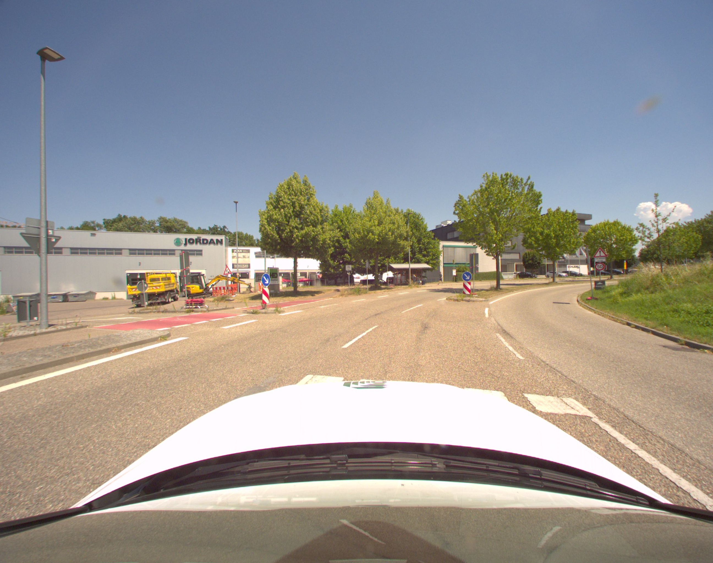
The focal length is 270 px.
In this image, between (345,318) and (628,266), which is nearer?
(345,318)

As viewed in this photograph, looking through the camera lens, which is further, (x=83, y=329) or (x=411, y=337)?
(x=83, y=329)

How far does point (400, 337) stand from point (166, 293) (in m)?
25.0

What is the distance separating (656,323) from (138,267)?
6028 cm

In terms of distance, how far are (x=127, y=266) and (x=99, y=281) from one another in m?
4.30

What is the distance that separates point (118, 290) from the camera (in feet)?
147

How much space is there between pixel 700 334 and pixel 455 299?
1038 centimetres

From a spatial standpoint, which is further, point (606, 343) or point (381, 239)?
point (381, 239)

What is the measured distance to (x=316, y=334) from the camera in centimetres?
734

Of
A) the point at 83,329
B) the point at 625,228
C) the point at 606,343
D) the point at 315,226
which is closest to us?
the point at 606,343

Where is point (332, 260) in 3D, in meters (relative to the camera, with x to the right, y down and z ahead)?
(-3.79, -2.52, 34.87)

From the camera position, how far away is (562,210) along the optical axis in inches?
1207

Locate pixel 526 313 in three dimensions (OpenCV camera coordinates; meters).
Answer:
(6.90, 1.39, 11.19)

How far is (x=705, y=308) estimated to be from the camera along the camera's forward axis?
292 inches

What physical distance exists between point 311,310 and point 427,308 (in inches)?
220

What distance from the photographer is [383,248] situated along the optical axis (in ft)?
78.9

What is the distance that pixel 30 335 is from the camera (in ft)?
24.2

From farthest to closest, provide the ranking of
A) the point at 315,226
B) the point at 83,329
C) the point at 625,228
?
the point at 625,228 → the point at 315,226 → the point at 83,329

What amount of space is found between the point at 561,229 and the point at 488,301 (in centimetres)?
2131

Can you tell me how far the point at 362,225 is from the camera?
77.9 feet

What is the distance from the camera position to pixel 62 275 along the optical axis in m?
42.2

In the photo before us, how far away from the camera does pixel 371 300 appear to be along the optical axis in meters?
16.7

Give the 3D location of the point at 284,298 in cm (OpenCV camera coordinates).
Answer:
(-627, 147, 2156)
